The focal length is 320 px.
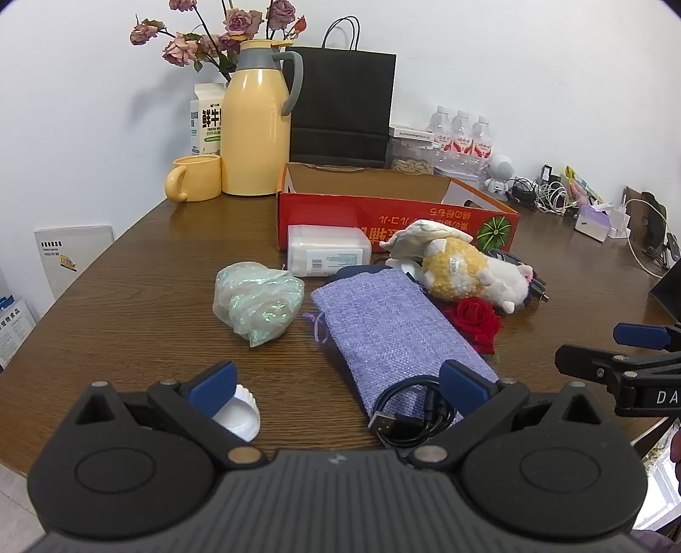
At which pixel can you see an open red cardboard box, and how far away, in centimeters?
(383, 213), 36.6 centimeters

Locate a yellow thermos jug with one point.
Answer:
[253, 123]

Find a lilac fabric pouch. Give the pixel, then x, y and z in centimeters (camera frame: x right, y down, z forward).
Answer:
(392, 323), at (3.8, 2.8, 22.5)

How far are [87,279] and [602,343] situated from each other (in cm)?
61.2

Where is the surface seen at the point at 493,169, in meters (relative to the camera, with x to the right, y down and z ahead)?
(0.437, -0.324, 0.783)

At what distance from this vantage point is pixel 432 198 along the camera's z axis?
60.1 centimetres

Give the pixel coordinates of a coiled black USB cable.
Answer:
(408, 427)

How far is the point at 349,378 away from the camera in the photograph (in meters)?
0.222

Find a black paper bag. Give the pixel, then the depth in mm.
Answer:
(341,102), 634 mm

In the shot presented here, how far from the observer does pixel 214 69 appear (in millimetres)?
641

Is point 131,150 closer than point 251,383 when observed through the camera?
No

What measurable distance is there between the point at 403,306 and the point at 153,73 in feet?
2.937

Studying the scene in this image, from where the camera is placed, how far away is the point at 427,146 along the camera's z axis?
658mm

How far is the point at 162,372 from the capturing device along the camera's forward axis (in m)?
0.203

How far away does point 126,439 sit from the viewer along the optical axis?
0.055 m

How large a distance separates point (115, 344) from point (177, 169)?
0.383 meters

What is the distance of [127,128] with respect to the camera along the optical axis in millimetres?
682

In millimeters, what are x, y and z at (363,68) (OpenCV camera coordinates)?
(56, -482, 591)

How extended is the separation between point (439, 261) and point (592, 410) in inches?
7.80

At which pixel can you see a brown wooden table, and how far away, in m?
(128, 272), 0.316 m

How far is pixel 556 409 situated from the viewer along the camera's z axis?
2.77 inches

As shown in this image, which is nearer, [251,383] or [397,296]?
[251,383]

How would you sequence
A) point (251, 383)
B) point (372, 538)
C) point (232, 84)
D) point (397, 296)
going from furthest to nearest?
point (232, 84)
point (397, 296)
point (251, 383)
point (372, 538)
